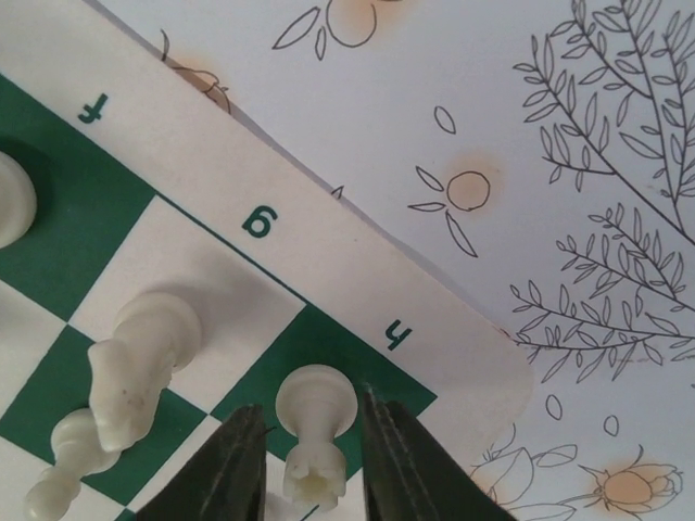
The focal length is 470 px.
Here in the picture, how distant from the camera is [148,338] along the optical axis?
8.3 cm

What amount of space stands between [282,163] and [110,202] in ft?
0.12

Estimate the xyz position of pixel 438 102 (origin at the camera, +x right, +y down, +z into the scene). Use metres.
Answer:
(0.017, -0.029, 0.088)

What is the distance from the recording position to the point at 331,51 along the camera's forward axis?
0.275ft

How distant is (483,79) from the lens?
87 mm

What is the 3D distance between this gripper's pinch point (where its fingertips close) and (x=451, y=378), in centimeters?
3.1

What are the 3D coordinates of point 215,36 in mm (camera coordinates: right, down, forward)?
(-24, -40, 82)

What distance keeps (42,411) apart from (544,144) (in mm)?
123

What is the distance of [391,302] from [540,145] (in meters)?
0.04

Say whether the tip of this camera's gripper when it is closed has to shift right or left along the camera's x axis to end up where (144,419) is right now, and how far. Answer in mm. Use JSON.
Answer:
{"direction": "left", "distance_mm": 29}

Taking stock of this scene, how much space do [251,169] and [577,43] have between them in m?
0.06

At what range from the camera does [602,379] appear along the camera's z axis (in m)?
0.11

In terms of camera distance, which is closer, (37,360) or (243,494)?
(243,494)

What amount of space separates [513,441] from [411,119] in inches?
3.12

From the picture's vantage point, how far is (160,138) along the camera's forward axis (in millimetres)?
85

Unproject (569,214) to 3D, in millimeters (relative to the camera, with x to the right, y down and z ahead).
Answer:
(44, -9, 97)

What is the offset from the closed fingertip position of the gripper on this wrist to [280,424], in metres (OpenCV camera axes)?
(-0.011, 0.004, 0.012)

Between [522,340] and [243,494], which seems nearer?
[243,494]

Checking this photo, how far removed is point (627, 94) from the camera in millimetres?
90

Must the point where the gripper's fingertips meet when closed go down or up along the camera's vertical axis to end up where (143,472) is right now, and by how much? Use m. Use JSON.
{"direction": "down", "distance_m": 0.017}

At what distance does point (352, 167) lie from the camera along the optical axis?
0.09 metres

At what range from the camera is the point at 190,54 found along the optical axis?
0.270ft

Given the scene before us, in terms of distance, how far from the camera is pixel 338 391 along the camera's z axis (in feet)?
0.32

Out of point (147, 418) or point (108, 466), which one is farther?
point (108, 466)

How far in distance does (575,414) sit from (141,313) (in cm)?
10.1
